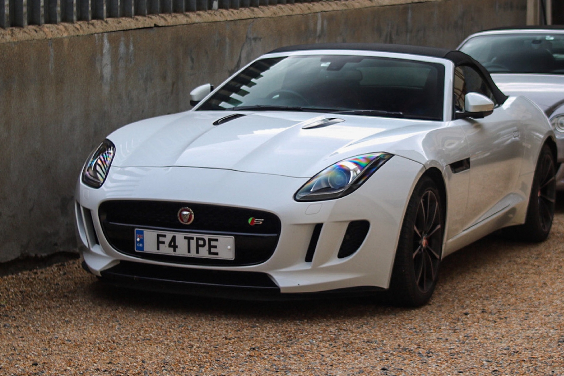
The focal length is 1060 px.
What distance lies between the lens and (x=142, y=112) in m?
7.80

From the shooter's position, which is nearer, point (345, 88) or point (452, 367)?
point (452, 367)

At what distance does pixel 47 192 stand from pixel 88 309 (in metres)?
1.48

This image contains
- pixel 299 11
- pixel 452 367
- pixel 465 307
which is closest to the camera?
pixel 452 367

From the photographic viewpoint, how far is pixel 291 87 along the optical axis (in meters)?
6.61

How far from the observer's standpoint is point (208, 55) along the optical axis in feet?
28.2

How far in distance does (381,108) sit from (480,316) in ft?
4.81

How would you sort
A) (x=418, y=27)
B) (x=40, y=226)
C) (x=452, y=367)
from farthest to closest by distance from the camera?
(x=418, y=27), (x=40, y=226), (x=452, y=367)

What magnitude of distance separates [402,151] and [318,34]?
5.16 meters

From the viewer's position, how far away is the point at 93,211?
5543 millimetres

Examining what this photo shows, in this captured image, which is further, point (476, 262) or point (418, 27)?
point (418, 27)

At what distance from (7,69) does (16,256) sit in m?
1.15

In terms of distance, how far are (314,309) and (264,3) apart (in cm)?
479

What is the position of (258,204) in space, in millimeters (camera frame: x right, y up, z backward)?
(-112, -81, -5162)

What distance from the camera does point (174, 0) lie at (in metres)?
8.50

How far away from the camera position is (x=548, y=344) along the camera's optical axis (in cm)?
497

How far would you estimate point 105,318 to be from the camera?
540 centimetres

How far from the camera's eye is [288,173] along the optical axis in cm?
532

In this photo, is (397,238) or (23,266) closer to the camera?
(397,238)

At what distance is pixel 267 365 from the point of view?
15.2 feet

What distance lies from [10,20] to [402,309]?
3.14 metres

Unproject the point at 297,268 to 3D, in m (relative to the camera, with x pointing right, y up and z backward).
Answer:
(0.08, -0.40, -5.25)

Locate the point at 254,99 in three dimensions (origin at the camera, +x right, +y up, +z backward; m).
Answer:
(-0.17, 0.55, -6.63)
